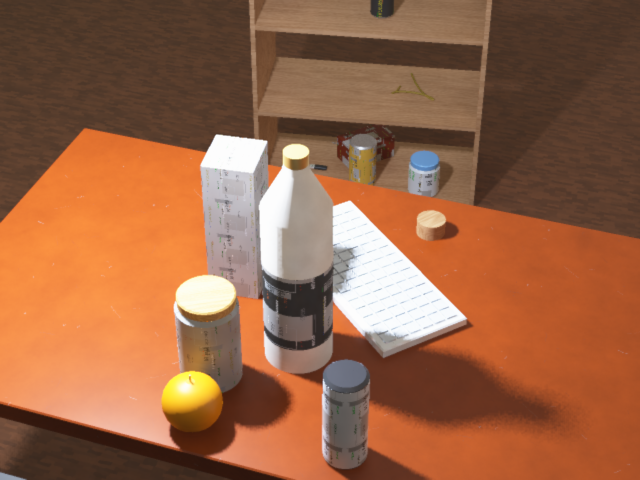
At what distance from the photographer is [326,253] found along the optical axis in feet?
5.045

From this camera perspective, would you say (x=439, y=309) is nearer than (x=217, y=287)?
No

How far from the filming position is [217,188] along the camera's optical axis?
5.403 feet

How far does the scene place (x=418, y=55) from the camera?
12.036ft

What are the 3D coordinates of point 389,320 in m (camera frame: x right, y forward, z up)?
(0.091, 1.690, -0.106)

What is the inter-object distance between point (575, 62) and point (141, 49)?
1.238m

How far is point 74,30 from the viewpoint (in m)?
3.783

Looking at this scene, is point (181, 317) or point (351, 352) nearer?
point (181, 317)

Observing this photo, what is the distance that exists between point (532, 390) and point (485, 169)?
166.0 cm

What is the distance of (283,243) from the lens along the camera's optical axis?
59.40 inches

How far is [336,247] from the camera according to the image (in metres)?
1.811

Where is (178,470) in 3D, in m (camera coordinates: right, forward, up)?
(-0.269, 2.444, -0.438)

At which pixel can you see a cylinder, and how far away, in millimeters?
[431,225], 1839 millimeters

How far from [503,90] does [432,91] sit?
0.510 m

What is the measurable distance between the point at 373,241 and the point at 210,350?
0.365 meters

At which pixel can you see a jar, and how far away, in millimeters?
[209,330], 1532 millimeters

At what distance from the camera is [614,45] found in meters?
3.713

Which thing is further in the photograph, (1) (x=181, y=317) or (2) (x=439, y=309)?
(2) (x=439, y=309)

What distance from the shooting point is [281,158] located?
324.4 cm
